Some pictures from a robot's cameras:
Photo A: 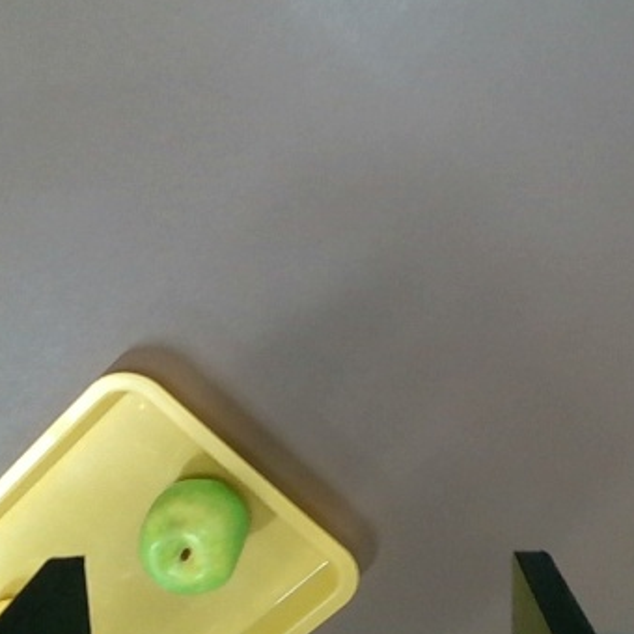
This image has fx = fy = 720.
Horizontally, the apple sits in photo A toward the left.
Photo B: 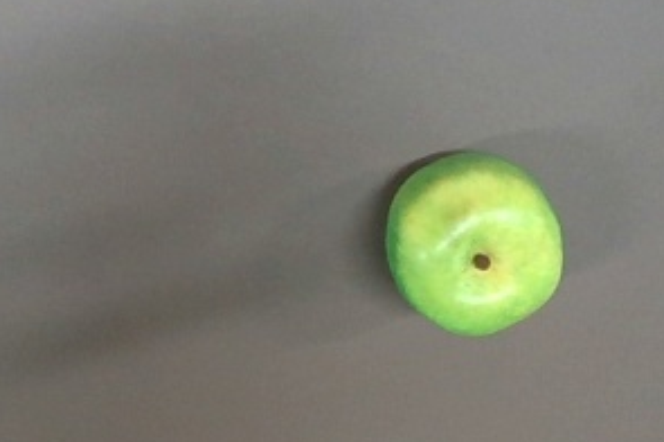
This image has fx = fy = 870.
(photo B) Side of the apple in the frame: right.
